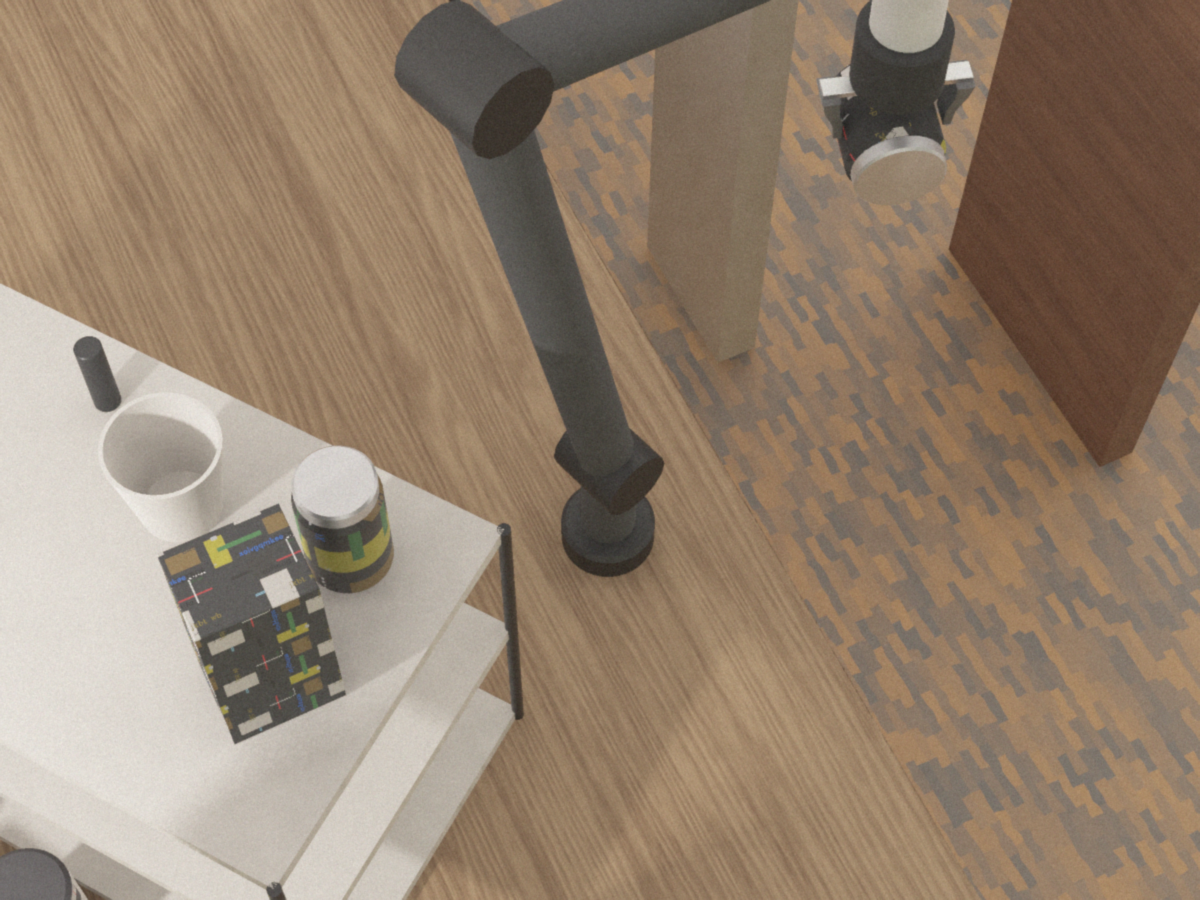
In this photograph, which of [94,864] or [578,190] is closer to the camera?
[94,864]

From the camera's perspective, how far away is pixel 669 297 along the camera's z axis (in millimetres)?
3042

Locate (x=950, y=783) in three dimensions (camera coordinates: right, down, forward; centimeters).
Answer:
(44.6, 42.4, 267.2)

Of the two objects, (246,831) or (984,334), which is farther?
(984,334)

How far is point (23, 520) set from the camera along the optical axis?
4.903 ft

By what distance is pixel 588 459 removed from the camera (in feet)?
5.540

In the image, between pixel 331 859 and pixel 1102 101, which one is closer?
pixel 331 859

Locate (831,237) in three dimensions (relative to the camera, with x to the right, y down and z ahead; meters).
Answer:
(0.341, -0.313, 3.096)

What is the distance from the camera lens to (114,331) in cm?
197.6

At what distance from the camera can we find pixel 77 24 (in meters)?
2.164

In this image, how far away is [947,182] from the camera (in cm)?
314.7

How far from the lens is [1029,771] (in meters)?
2.681

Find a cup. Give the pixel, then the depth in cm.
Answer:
(166,462), 149.9 cm

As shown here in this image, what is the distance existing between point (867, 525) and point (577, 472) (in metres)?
1.188

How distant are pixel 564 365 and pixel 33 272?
0.722 meters

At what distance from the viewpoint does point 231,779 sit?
55.04 inches

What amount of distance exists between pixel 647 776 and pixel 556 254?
55.8cm

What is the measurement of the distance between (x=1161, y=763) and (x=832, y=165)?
1024 millimetres
